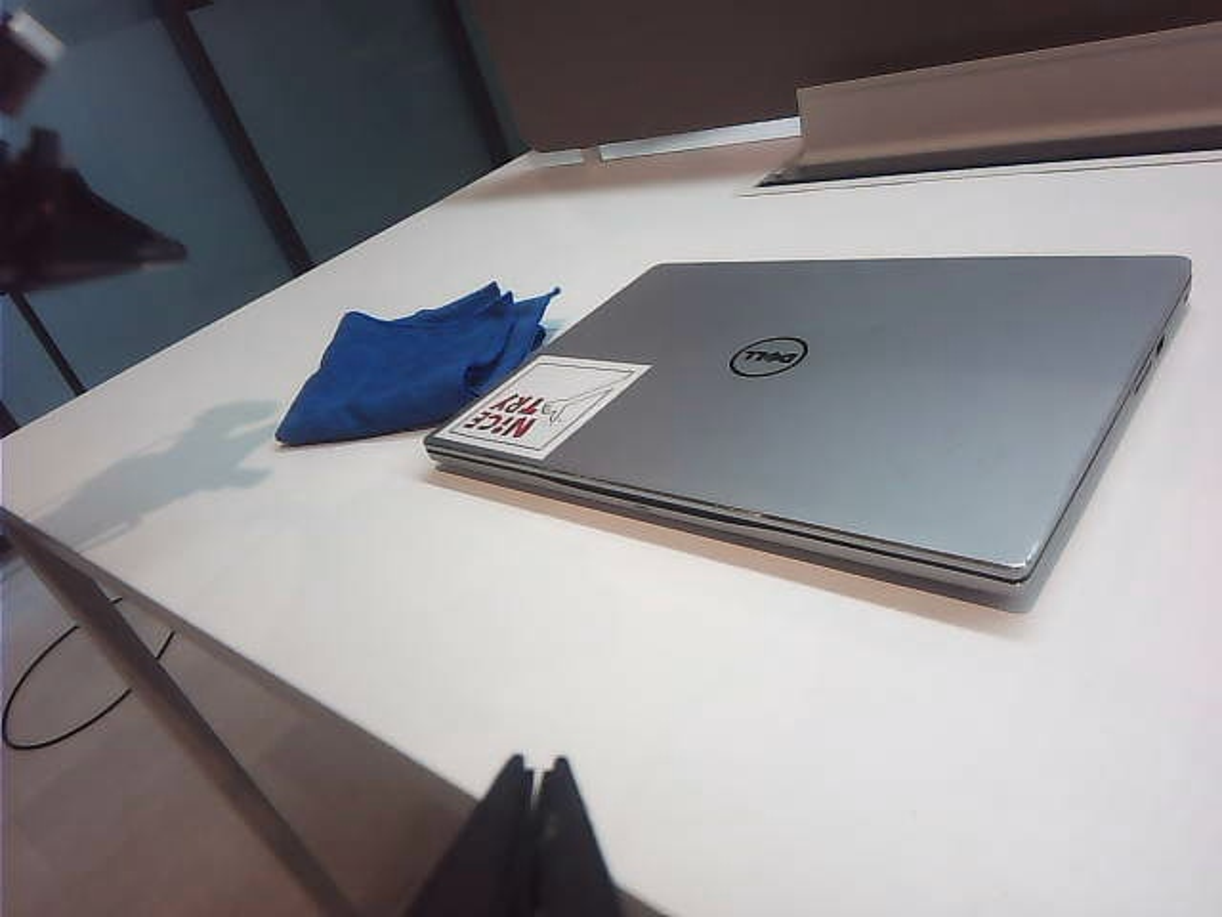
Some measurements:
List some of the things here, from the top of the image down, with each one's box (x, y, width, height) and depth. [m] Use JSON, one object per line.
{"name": "silver laptop", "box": [426, 256, 765, 336], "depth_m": 0.354}
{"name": "blue cloth", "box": [275, 283, 284, 162], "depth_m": 0.609}

